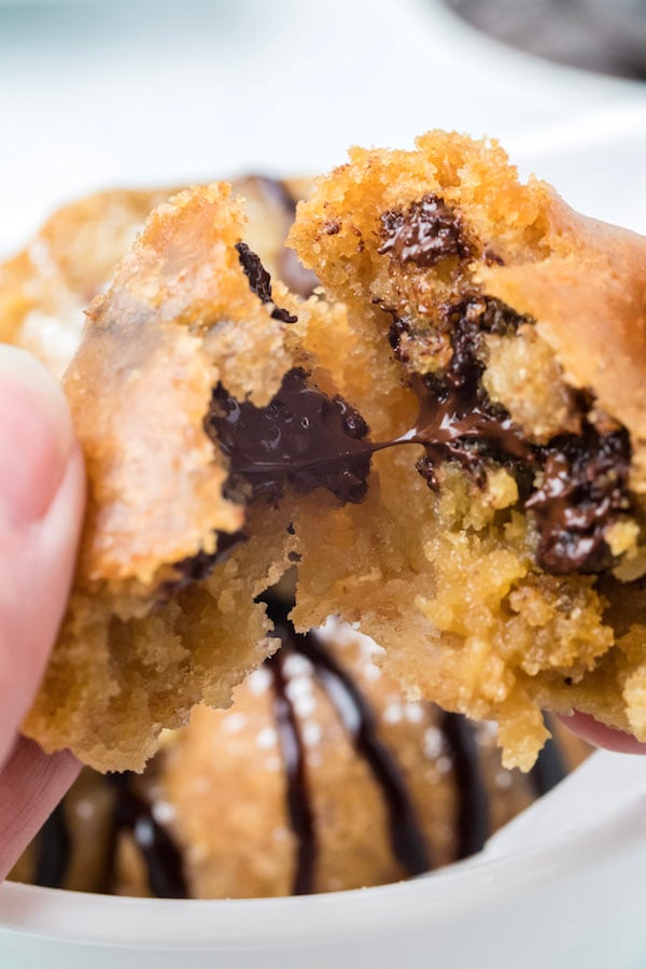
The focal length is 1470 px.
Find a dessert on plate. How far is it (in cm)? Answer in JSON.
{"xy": [292, 788], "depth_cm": 15.9}
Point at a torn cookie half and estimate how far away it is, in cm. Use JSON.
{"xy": [173, 473], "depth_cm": 10.1}
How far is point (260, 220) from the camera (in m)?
0.19
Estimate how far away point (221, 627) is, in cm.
11.3
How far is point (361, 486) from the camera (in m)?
0.12
